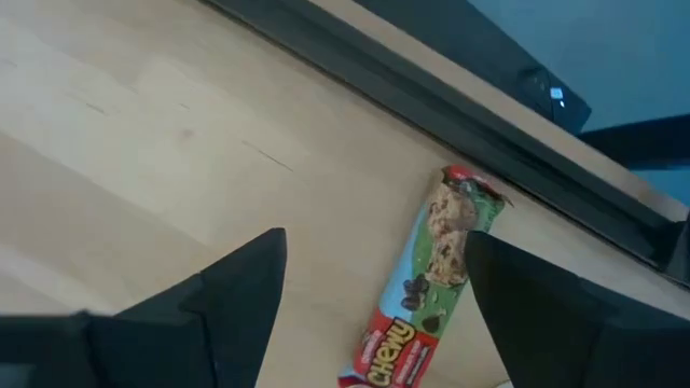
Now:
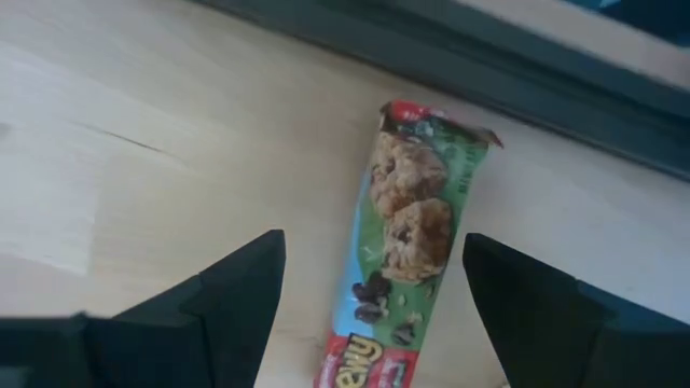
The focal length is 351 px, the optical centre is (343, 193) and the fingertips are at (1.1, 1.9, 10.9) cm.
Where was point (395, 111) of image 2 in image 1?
[452, 172]
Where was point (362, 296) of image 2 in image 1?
[409, 290]
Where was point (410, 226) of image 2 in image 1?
[449, 246]
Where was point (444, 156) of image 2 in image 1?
[477, 206]
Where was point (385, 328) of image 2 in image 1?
[419, 316]
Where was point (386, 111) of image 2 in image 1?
[445, 171]
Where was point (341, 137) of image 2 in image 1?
[409, 181]
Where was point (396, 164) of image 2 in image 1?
[447, 204]
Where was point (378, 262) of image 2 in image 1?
[424, 267]
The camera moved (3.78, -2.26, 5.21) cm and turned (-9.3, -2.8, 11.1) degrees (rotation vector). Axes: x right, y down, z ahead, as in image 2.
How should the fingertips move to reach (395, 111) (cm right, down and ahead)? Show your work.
Match in image 1: (452, 172)
Lens distortion: small
Without the rotation = (452, 172) rotated by (9.3, 2.8, -11.1) degrees = (462, 90)
Disparity in x = 462 − 395 = 67 px
Pixels from centre = 462 − 343 = 119 px
Depth = (focal length × move right − pixels from centre × move ahead) ÷ disparity = (351 × 3.78 − 119 × 5.21) ÷ 67 = (1326.78 − 619.99) ÷ 67 = 706.79 ÷ 67 = 10.5 cm
Right of the camera = (x − centre x) × depth ÷ focal length = (395 − 343) × 10.5 ÷ 351 = 1.6 cm
Down from the camera = (y − centre y) × depth ÷ focal length = (111 − 193) × 10.5 ÷ 351 = -2.5 cm
From the fingertips = (right, down, depth) − fingertips = (1.6, -2.5, 10.5) − (1.1, 1.9, 10.9) = (0.5, -4.4, -0.4) cm
Between the fingers? no
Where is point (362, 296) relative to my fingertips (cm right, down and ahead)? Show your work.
Match in image 1: (409, 290)
Lens distortion: small
Without the rotation = (409, 290) rotated by (9.3, 2.8, -11.1) degrees = (437, 216)
Disparity in y = 216 − 296 = -80 px
Pixels from centre = 216 − 193 = 23 px
Depth = (focal length × move down − pixels from centre × move ahead) ÷ disparity = (351 × (-2.26) − 23 × 5.21) ÷ (-80) = (-793.26 − 119.83) ÷ (-80) = -913.09 ÷ (-80) = 11.4 cm
Right of the camera = (x − centre x) × depth ÷ focal length = (362 − 343) × 11.4 ÷ 351 = 0.6 cm
Down from the camera = (y − centre y) × depth ÷ focal length = (296 − 193) × 11.4 ÷ 351 = 3.3 cm
From the fingertips = (right, down, depth) − fingertips = (0.6, 3.3, 11.4) − (1.1, 1.9, 10.9) = (-0.5, 1.4, 0.5) cm
Between the fingers? maybe
